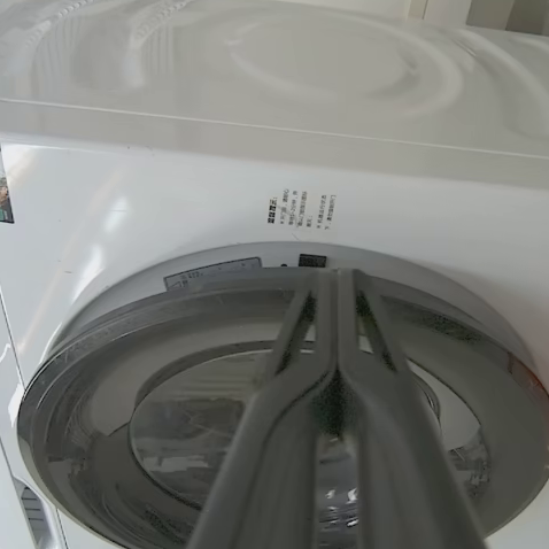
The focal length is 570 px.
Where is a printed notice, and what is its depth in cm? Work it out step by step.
Location: (301, 208)
Edges: (266, 205), (334, 212)
Span in the image = √((334 - 266)² + (212 - 205)²) = 68 px
True span ≈ 4.6 cm
Depth = focal length · true span / span in the image = 570 · 4.6 / 68 = 38.6 cm
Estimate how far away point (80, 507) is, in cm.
52.0
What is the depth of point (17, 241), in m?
0.401
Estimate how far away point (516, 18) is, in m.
1.040
